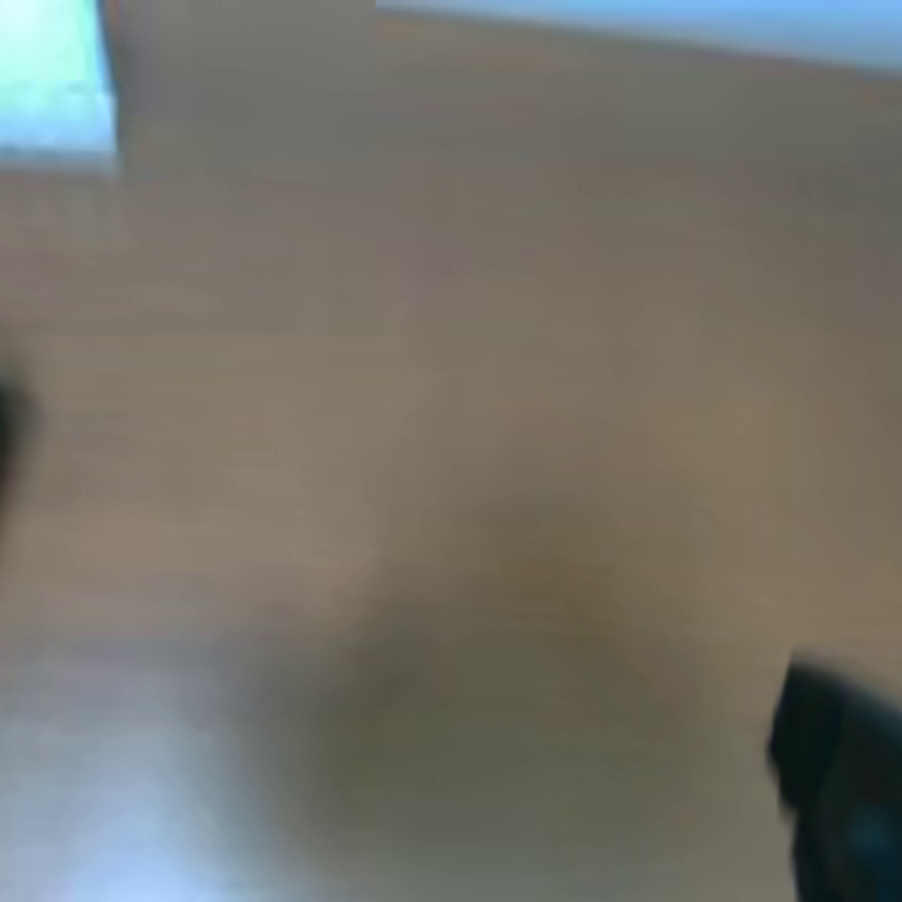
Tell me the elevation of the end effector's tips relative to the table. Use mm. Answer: The tool tip's height over the table is 253 millimetres.
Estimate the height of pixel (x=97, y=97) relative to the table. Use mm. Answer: Measured up from the table, pixel (x=97, y=97) is at 30 millimetres.
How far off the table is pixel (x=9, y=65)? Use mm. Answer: Relative to the table, the height of pixel (x=9, y=65) is 48 millimetres.
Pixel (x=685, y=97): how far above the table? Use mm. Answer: Pixel (x=685, y=97) is 0 millimetres above the table.
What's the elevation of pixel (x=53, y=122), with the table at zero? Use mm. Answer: Pixel (x=53, y=122) is 16 millimetres above the table.
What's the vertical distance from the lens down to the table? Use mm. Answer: The lens's height over the table is 356 millimetres.
